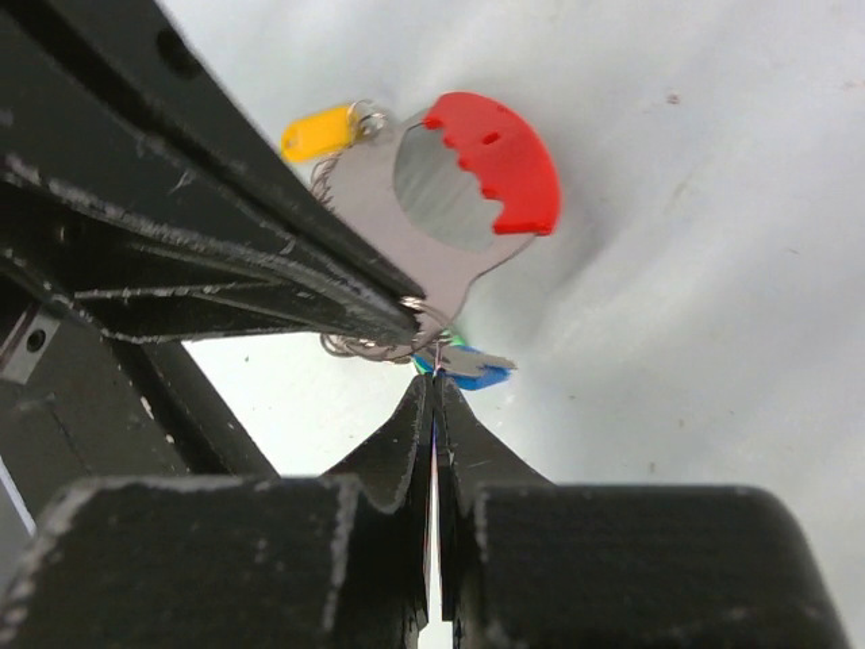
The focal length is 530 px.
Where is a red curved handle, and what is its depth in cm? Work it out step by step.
Pixel: (493, 141)
Edges: (478, 176), (539, 136)
Size in pixels = sqrt((539 - 478)^2 + (176 - 136)^2) = 73 px
True size: about 2.6 cm
Distance = focal length * true size / size in pixels = 530 * 2.6 / 73 = 18.9 cm
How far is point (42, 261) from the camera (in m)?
0.108
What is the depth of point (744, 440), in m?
0.193
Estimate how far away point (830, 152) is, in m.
0.188
